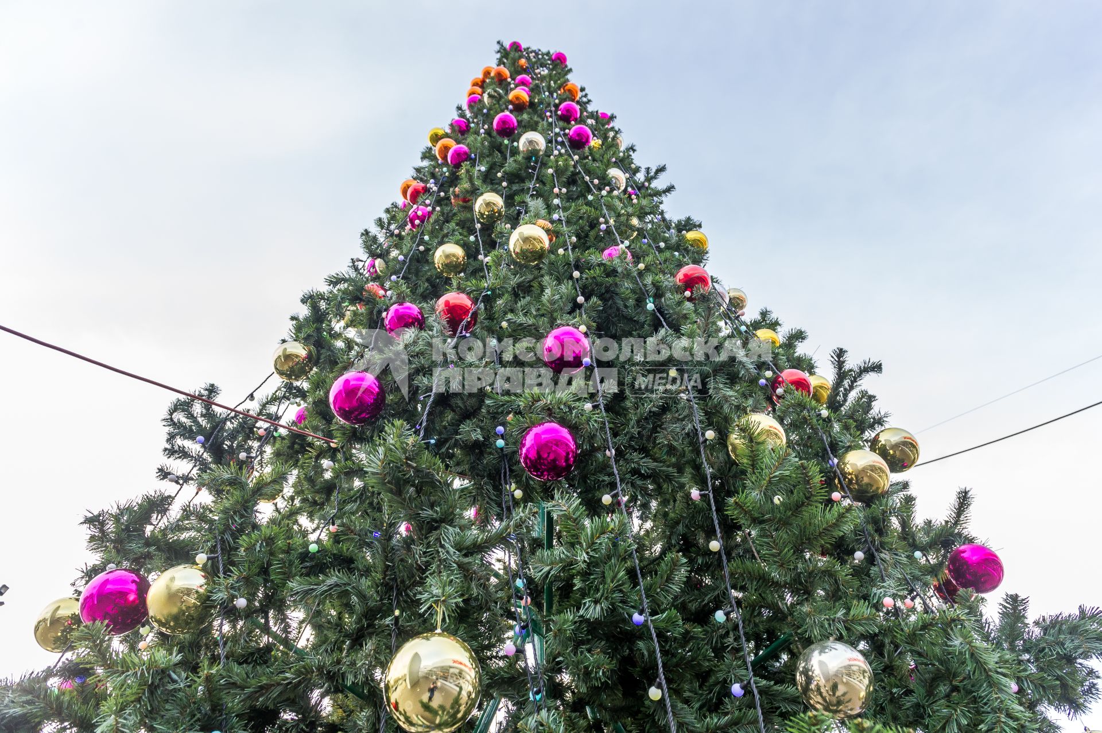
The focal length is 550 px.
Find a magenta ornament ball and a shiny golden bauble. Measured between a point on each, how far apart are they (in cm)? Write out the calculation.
Magenta ornament ball: at (116, 601), depth ≈ 163.2 cm
Shiny golden bauble: at (834, 679), depth ≈ 126.1 cm
Difference across the image ≈ 192.7 cm
Depth difference = 163.2 - 126.1 = 37.1 cm
Distance = sqrt(difference across the image^2 + depth difference^2) = sqrt(192.7^2 + 37.1^2) = 196.2 cm
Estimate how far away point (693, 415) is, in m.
1.90
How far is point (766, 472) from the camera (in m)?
1.47
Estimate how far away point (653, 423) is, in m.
2.07
